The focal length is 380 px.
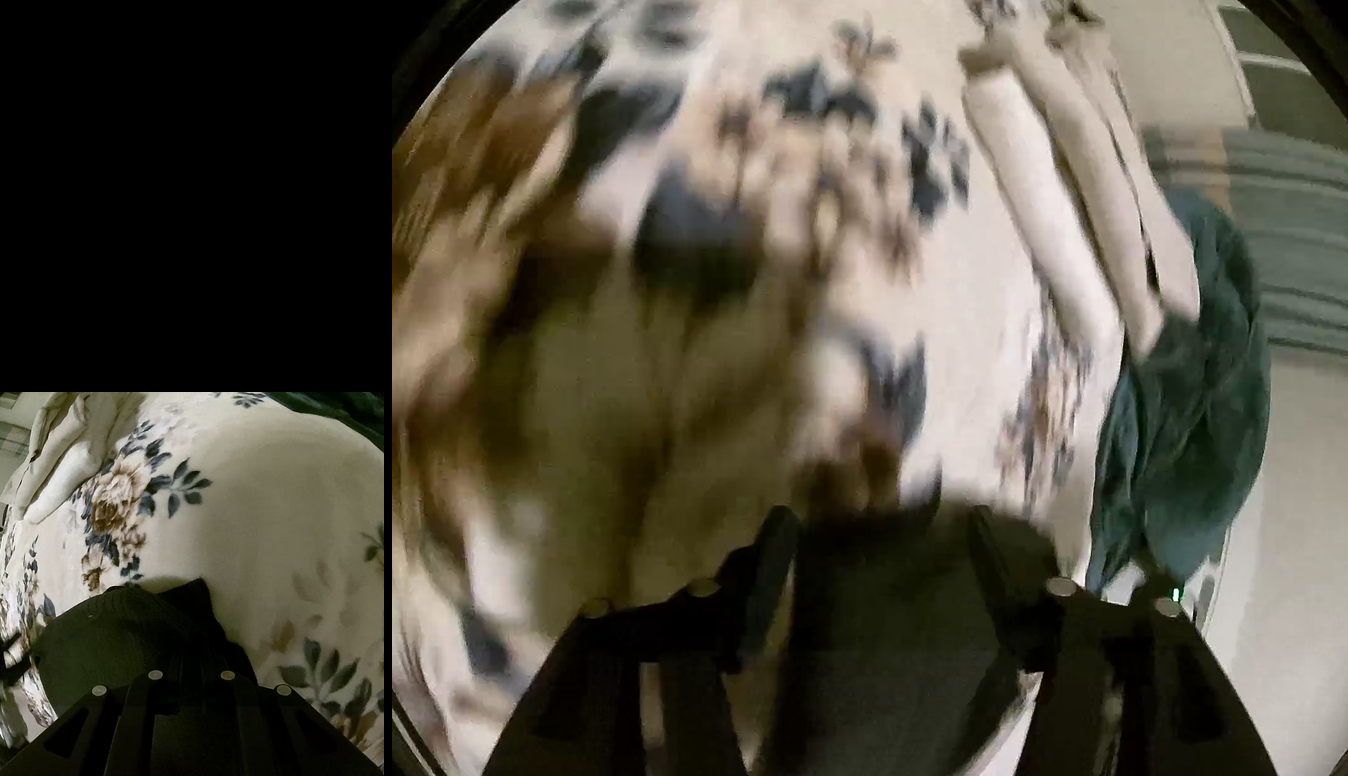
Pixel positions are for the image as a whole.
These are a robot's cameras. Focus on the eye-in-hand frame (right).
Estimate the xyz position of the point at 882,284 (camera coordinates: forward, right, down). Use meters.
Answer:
(0.198, 0.006, -0.055)

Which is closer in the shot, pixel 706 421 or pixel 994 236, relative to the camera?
pixel 706 421

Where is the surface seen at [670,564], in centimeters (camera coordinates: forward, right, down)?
(12.7, -8.1, 6.9)

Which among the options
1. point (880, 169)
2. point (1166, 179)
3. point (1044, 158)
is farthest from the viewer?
point (1166, 179)

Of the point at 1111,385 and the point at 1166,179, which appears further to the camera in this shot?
the point at 1166,179

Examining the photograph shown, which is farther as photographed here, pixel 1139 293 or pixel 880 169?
pixel 1139 293

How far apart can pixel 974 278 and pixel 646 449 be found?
0.230m

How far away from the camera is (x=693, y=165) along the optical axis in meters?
0.120

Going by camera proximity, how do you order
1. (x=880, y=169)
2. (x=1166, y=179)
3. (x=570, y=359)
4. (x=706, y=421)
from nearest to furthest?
(x=570, y=359) < (x=706, y=421) < (x=880, y=169) < (x=1166, y=179)

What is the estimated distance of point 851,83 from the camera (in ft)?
0.535

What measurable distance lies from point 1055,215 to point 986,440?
0.203 m

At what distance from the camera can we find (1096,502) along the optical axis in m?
0.513

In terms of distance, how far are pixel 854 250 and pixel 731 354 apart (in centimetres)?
8.1

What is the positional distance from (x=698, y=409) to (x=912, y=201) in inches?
6.42

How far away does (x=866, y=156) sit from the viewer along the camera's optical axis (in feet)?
0.585

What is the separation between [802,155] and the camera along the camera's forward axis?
0.501ft

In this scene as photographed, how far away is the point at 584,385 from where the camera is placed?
0.337ft

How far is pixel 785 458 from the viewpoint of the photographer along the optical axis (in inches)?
6.51

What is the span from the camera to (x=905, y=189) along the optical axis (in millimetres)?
201

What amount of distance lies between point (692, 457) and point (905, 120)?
22.0 cm

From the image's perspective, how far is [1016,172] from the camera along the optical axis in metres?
0.258

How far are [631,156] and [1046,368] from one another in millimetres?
360

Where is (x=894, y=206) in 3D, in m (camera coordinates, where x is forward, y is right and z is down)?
(0.197, 0.013, -0.102)
